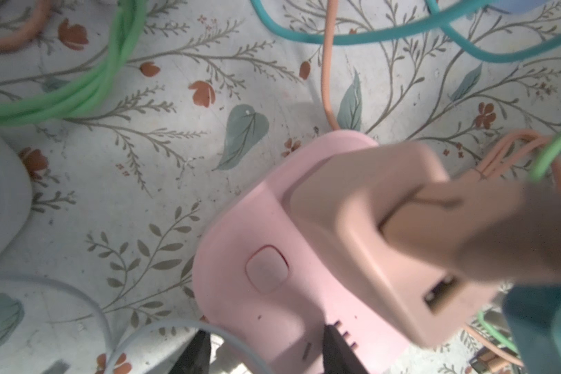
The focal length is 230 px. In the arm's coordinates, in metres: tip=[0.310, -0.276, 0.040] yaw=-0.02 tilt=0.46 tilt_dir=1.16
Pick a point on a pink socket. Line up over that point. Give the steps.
Pink socket: at (256, 308)
Spot straight below the gripper: (263, 340)
Error right in the image ≈ -0.002 m
Error up in the image ≈ 0.014 m
Image right, in the arm's axes = (cos(yaw), sin(yaw)) = (cos(-0.02), sin(-0.02)) = (1.000, -0.020)
Image up, in the arm's axes = (-sin(yaw), cos(yaw)) = (0.020, 1.000)
Move = error right × image right + error up × image up = -0.002 × (1.000, -0.020) + 0.014 × (0.020, 1.000) = (-0.002, 0.014) m
Target = tip + move = (0.310, -0.276) + (-0.002, 0.014) = (0.308, -0.262) m
Distance to move = √((-0.002)² + 0.014²) = 0.014 m
Lined up before moving (within 0.02 m)? 0.014 < 0.02, so yes
